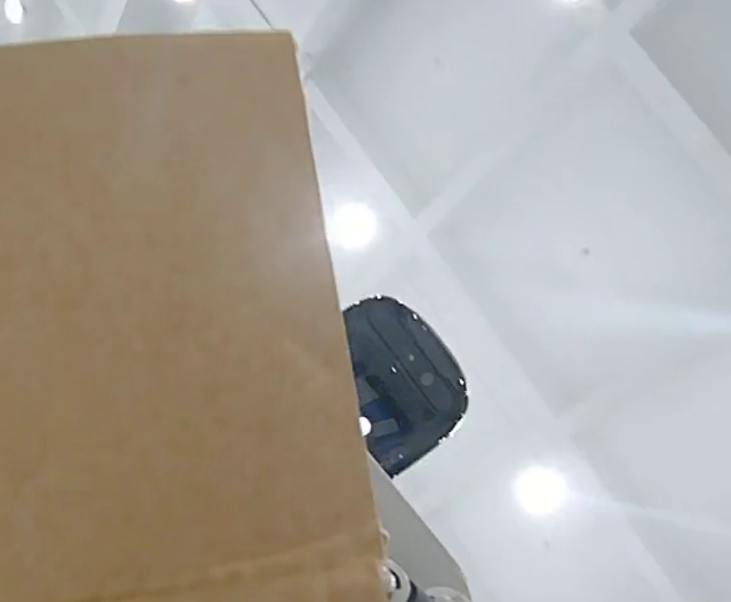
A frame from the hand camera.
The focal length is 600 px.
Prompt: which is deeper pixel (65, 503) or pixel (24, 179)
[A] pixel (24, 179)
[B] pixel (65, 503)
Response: [A] pixel (24, 179)

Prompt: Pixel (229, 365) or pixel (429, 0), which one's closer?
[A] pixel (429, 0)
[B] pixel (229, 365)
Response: [B] pixel (229, 365)

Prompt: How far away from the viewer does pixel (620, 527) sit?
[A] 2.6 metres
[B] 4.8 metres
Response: [B] 4.8 metres

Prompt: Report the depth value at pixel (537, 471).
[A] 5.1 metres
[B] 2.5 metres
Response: [A] 5.1 metres

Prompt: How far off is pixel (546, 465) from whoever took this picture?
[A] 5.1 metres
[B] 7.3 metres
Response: [A] 5.1 metres

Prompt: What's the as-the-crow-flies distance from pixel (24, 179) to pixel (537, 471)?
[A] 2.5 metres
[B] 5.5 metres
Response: [B] 5.5 metres

